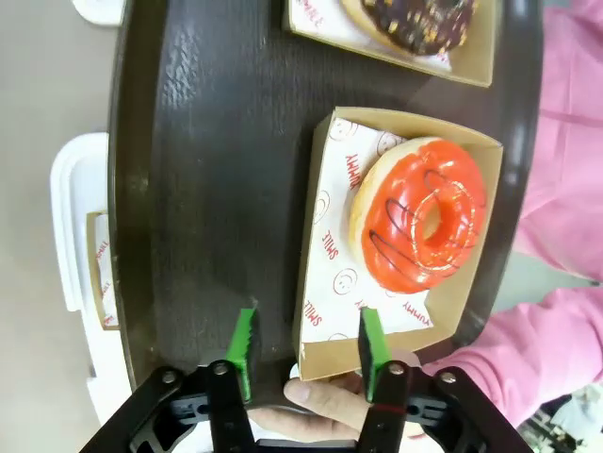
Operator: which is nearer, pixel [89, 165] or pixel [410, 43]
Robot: pixel [410, 43]
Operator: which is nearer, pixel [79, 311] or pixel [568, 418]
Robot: pixel [79, 311]
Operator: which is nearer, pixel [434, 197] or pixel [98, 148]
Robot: pixel [434, 197]
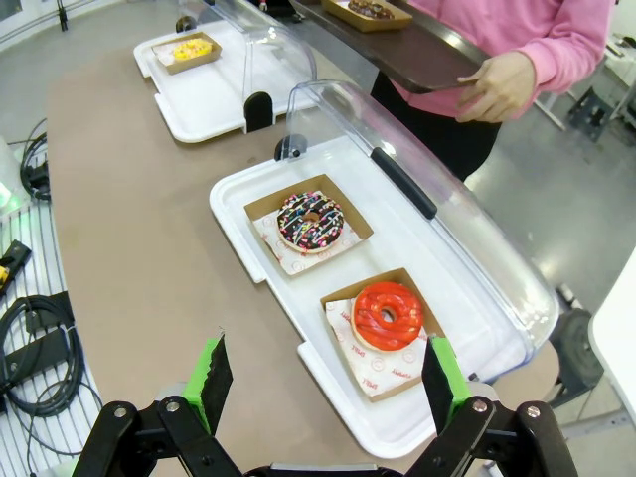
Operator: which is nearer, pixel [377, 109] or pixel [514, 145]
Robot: pixel [377, 109]
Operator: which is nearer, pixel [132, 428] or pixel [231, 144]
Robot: pixel [132, 428]
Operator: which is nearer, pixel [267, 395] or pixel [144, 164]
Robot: pixel [267, 395]
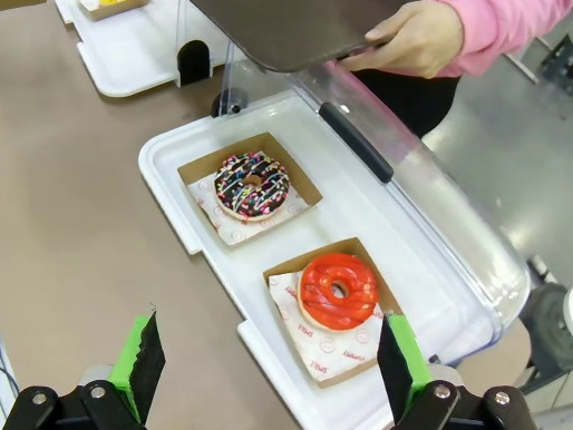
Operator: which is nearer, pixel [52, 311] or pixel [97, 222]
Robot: pixel [52, 311]
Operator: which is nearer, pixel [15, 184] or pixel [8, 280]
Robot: pixel [8, 280]
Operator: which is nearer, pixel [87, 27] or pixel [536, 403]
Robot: pixel [87, 27]
